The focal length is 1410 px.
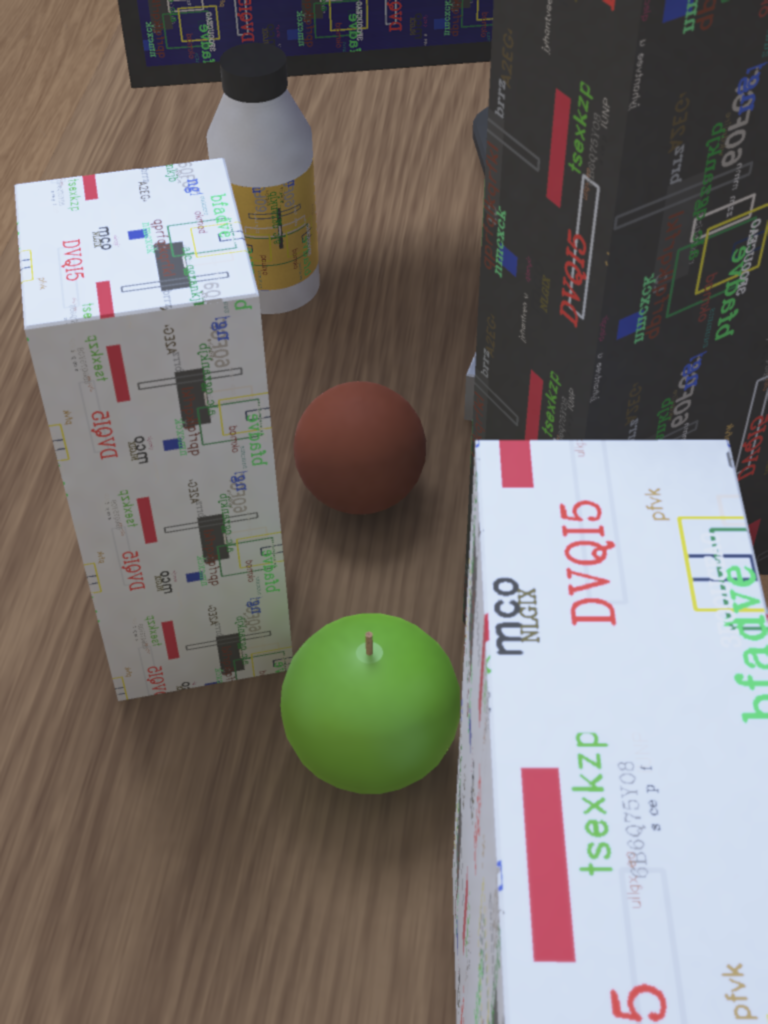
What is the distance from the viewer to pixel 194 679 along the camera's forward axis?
0.548 m

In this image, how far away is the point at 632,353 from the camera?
41.4 centimetres

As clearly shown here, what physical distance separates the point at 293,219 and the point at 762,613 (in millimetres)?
422

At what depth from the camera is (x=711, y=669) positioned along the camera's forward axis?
0.963 feet

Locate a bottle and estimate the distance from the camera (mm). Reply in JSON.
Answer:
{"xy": [269, 173], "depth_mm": 649}

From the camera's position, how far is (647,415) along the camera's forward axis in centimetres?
44.0

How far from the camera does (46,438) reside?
649mm

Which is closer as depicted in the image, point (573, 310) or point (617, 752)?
point (617, 752)

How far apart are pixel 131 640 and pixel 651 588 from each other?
265 millimetres

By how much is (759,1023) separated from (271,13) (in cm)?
55.4

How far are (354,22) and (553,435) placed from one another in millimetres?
326

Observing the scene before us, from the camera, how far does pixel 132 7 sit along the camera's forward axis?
0.664 meters

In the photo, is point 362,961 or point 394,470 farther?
point 394,470

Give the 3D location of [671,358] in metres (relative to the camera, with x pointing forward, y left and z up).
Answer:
(0.427, -0.087, 0.047)

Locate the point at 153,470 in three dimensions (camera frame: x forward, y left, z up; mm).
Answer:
(463, 76, 14)

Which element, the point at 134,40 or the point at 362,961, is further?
the point at 134,40

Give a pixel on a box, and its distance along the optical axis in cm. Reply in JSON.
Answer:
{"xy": [159, 418], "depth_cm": 44.7}

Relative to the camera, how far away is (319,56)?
27.33 inches

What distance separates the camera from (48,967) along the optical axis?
18.67 inches
